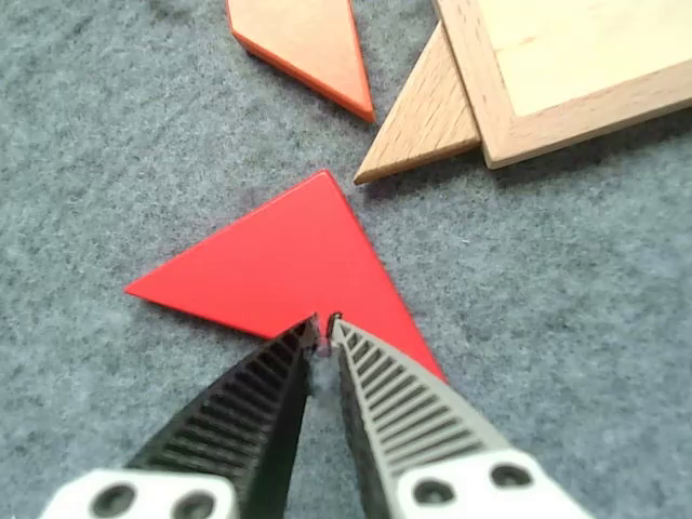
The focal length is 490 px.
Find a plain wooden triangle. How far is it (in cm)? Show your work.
Position in the image: (423, 112)
Endpoints: (395, 102), (477, 146)
Size in pixels = sqrt((477 - 395)^2 + (146 - 102)^2) = 93 px
Physical size: about 2.4 cm
Depth = focal length * physical size / size in pixels = 490 * 2.4 / 93 = 12.6 cm
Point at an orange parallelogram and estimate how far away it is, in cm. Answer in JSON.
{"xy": [302, 43], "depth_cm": 13.4}
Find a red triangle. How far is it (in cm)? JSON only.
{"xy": [284, 261], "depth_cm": 13.1}
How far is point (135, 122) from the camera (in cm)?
15.2
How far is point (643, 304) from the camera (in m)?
0.123
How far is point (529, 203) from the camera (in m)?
0.130
